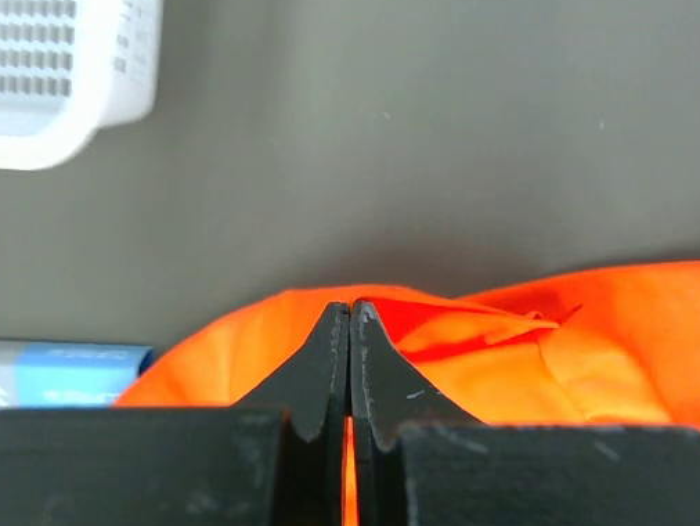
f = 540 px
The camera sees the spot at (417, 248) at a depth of 30 centimetres.
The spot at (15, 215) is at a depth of 35 centimetres.
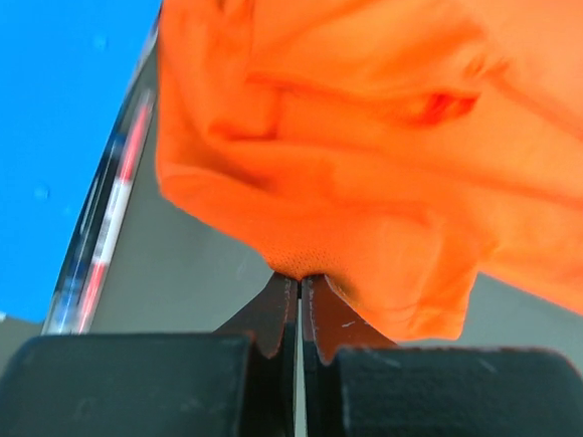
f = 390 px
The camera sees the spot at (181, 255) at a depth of 24 centimetres.
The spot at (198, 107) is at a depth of 22 centimetres.
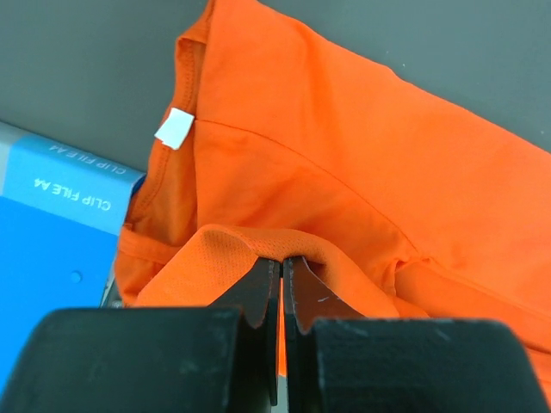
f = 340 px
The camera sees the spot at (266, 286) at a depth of 9 centimetres.
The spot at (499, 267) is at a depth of 24 centimetres.
